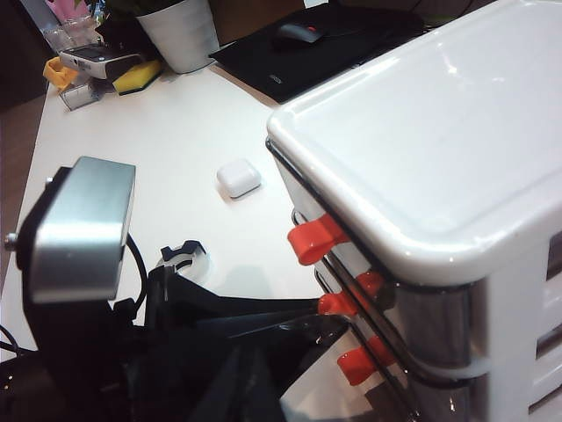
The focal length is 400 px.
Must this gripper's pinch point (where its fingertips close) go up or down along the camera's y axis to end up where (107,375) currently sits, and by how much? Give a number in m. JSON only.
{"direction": "down", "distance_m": 0.027}

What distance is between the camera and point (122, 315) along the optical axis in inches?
7.40

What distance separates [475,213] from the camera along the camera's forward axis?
0.11 m

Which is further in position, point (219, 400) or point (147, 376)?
point (147, 376)

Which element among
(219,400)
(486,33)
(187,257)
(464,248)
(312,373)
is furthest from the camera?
(187,257)

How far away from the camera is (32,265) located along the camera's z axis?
4.47 inches

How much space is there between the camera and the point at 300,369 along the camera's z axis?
19.1cm

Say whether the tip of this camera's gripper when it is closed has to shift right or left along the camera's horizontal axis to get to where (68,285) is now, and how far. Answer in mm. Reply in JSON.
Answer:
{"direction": "left", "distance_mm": 55}

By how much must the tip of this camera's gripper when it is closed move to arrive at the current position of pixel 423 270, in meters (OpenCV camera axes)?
(0.044, -0.022, 0.007)

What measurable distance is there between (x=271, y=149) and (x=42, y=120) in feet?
3.23

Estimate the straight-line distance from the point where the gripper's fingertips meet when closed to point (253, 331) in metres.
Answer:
0.09

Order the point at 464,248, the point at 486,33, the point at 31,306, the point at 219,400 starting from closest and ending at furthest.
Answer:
the point at 219,400, the point at 464,248, the point at 31,306, the point at 486,33

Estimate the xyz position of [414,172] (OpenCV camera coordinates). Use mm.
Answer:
(41, -12, 128)

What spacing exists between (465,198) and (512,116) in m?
0.04

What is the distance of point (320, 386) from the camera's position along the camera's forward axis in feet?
0.82

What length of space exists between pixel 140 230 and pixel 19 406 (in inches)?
12.23

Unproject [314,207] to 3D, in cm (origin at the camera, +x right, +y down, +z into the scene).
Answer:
(1.2, -0.1, 16.4)

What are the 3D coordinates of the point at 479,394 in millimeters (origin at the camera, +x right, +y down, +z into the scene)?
(68, 65, 142)

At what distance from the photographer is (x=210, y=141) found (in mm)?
582

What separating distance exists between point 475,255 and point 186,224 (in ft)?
1.22

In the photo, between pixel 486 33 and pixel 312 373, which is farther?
pixel 312 373

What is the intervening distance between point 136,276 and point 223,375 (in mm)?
334

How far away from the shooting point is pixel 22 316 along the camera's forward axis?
1.315 feet

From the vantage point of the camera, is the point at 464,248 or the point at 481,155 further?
the point at 481,155

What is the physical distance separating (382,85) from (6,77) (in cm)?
375.0

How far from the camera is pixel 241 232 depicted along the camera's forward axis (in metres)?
0.40

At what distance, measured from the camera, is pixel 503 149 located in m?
0.12
